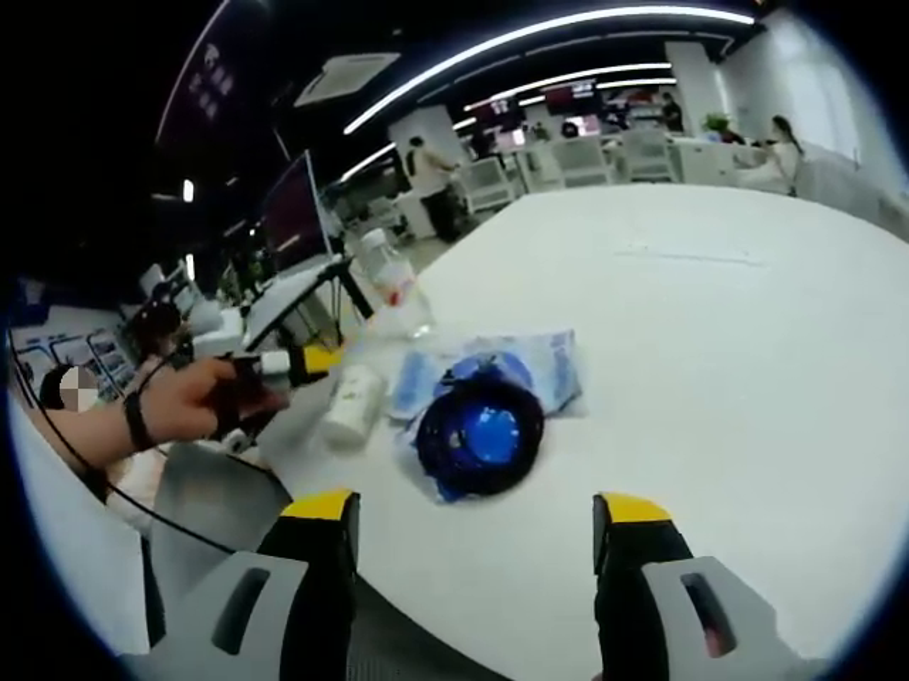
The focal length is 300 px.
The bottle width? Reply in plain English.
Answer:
It measures about 2.2 inches.
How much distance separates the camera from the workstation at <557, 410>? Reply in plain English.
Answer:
Roughly 10.7 inches from the viewpoint.
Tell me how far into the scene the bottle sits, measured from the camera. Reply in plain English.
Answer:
Around 16.2 inches.
